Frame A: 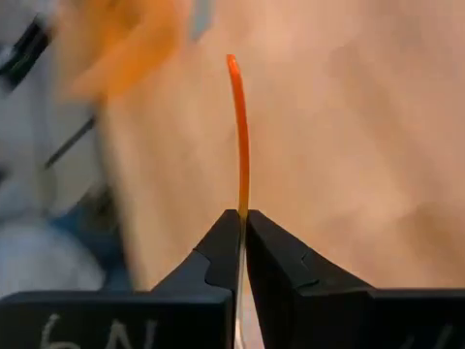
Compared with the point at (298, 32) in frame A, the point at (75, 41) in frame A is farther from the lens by 21.9 cm.
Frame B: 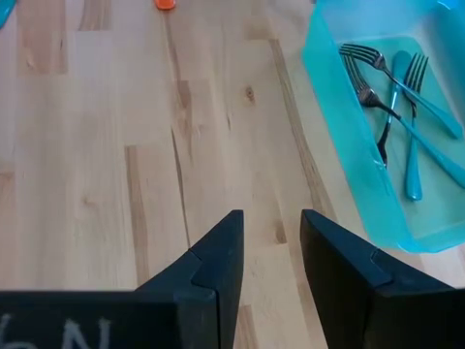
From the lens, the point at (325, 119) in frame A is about 28.8 cm away.
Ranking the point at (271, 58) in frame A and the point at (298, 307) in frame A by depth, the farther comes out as the point at (271, 58) in frame A.
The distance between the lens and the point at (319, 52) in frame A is 30.0 cm.
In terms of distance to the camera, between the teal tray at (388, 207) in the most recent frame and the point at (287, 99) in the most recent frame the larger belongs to the point at (287, 99) in the most recent frame.
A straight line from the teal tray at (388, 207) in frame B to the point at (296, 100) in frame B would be 14.6 cm long.
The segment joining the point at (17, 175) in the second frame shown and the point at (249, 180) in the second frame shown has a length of 19.6 cm.
